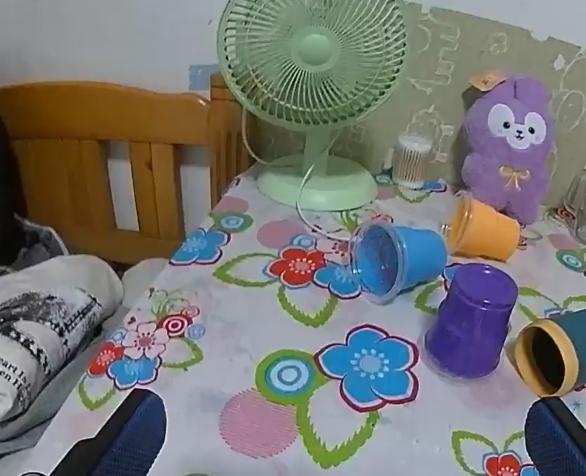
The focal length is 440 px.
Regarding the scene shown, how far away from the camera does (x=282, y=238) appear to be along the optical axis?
0.501 metres

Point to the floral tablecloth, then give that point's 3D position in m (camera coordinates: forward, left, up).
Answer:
(311,454), at (0.263, -0.009, -0.143)

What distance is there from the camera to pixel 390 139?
67.8cm

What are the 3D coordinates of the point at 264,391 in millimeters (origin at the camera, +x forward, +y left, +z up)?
(310, 23, -114)

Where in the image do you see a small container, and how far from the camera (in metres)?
(413, 161), 0.640 metres

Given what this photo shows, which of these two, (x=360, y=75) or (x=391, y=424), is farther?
(x=360, y=75)

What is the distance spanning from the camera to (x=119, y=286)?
0.661 m

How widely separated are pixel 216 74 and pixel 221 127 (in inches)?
3.43

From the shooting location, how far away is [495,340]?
0.987 feet

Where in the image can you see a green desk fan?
[314,80]

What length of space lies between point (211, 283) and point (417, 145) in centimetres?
38.9

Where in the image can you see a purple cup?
(471, 321)

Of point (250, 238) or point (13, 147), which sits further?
point (13, 147)

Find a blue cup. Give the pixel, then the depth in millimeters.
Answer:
[399, 260], 374 millimeters

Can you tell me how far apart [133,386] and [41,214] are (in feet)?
2.414

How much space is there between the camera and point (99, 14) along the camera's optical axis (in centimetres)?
66.0

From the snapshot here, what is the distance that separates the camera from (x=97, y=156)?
0.769 meters

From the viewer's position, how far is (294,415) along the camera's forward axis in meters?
0.291

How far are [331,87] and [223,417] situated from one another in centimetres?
35.2

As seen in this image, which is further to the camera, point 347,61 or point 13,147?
point 13,147

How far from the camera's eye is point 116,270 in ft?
2.892

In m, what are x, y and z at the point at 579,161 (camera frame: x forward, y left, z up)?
(0.612, -0.480, 0.139)

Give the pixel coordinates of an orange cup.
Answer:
(483, 226)
